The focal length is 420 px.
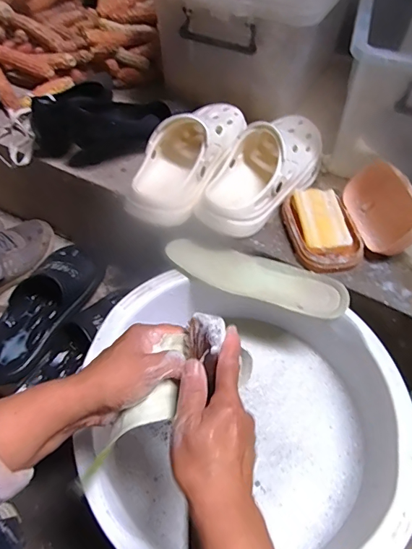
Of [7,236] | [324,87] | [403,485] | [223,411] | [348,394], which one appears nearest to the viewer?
[223,411]

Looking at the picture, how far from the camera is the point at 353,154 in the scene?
695mm

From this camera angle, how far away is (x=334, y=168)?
0.718m

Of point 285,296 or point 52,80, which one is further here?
point 52,80

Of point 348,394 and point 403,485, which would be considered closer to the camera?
point 403,485

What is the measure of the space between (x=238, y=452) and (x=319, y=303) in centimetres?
27.4

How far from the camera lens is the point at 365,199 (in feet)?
2.159

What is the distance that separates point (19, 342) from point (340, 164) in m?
0.613

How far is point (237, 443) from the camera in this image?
0.343m

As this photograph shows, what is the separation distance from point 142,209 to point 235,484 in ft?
1.281

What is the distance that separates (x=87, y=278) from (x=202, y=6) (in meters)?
0.473

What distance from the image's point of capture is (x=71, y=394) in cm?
34.2

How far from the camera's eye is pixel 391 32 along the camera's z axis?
835 millimetres

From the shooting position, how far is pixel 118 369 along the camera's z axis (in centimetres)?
35.4

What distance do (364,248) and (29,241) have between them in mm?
591

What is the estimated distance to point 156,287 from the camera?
1.886ft

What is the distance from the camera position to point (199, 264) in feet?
1.915

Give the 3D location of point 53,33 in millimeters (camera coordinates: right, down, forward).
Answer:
(-294, -466, 814)

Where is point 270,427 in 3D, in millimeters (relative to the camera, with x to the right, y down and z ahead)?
(86, 203, 560)

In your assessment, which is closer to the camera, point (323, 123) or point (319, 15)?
point (319, 15)

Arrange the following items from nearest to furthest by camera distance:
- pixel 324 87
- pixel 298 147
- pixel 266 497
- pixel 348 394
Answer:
pixel 266 497 < pixel 348 394 < pixel 298 147 < pixel 324 87

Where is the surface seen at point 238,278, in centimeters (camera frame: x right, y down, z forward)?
(4.5, 0.5, 57.9)

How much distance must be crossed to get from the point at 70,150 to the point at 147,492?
543mm
